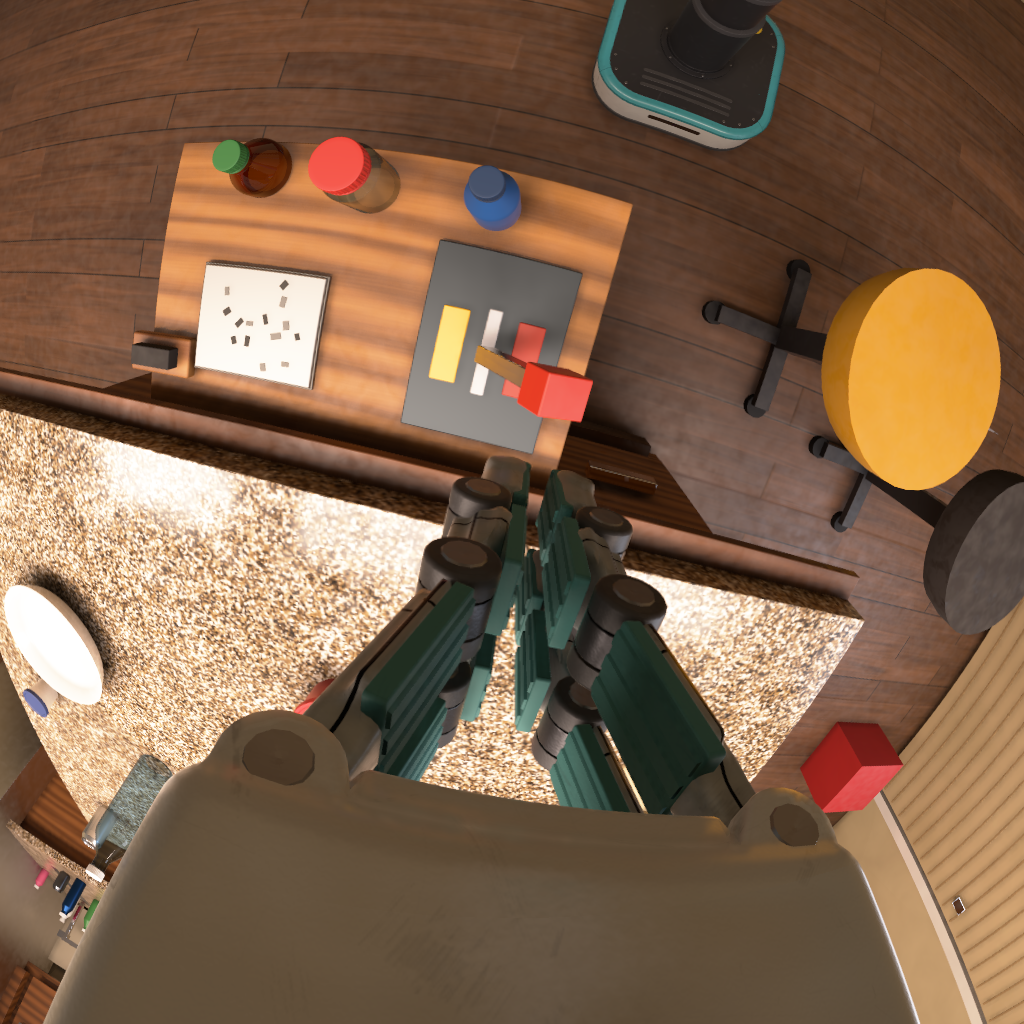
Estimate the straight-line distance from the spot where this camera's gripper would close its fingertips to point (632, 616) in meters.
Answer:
0.061

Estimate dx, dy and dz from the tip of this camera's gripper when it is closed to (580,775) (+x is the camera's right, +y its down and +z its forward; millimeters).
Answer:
(11, 38, -55)

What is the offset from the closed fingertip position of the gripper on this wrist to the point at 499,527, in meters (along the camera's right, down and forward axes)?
(-0.005, -0.011, -0.038)

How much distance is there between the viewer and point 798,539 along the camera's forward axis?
161.5cm

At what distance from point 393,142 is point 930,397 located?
1440mm

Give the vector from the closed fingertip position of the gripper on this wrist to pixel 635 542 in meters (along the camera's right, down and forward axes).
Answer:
(0.150, 0.024, 0.479)

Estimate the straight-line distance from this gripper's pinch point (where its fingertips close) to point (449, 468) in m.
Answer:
0.473

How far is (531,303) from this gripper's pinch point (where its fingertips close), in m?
0.486

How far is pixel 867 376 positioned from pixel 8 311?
283.6 cm

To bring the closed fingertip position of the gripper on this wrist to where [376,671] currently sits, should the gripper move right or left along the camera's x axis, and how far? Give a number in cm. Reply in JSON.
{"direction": "left", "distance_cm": 2.0}

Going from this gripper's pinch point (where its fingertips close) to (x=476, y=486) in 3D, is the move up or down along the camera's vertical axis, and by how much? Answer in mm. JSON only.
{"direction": "up", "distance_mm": 20}

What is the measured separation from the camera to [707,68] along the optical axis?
0.861m

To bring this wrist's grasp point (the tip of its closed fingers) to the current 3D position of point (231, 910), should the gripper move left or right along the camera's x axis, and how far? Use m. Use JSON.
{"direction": "left", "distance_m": 0.025}

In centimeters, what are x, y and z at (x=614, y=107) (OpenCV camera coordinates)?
(26.3, -104.0, 102.7)

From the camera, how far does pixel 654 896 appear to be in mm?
39

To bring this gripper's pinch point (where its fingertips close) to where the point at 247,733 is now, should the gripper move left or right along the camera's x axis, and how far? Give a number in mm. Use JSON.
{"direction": "left", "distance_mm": 31}

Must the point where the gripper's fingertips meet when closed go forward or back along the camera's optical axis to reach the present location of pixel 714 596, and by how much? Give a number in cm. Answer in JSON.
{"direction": "forward", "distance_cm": 44.5}

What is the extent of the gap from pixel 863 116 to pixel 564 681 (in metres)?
1.914

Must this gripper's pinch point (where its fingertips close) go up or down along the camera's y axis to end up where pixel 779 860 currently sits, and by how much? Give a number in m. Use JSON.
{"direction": "down", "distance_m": 0.025}

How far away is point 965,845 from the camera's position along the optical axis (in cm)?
140.1
